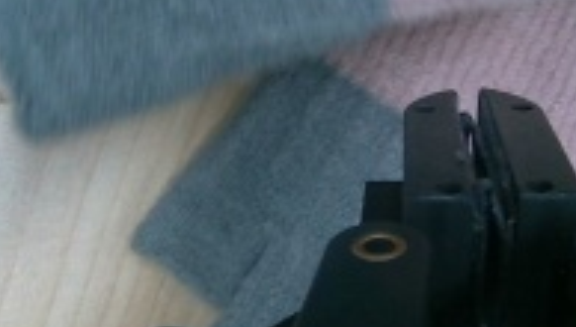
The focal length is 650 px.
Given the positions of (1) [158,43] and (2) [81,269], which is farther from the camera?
(2) [81,269]

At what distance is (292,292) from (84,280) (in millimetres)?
49

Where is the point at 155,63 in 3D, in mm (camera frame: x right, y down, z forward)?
(-22, -17, 116)

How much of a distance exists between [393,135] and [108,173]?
0.07m

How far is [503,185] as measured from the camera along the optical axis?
8.8 centimetres

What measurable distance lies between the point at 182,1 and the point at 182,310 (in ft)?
0.27

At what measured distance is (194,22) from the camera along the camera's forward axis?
0.12 m

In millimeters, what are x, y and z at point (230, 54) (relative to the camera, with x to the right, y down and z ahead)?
(-10, -20, 122)

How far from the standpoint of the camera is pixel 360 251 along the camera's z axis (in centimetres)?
7.7

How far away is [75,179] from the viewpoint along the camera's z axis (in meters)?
0.17

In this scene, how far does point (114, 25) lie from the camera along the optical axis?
4.40 inches

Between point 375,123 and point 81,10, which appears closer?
point 81,10

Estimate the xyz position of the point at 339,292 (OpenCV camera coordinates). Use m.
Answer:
(0.006, 0.014, 0.070)

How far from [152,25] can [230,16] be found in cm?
1.3

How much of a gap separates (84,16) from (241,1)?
0.082ft

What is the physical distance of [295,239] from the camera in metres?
0.16

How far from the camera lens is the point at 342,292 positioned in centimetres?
6.9

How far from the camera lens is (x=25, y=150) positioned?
6.70 inches

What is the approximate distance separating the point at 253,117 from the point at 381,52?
3.6cm

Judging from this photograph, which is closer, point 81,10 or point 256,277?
point 81,10

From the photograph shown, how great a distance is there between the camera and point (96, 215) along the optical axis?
168 mm
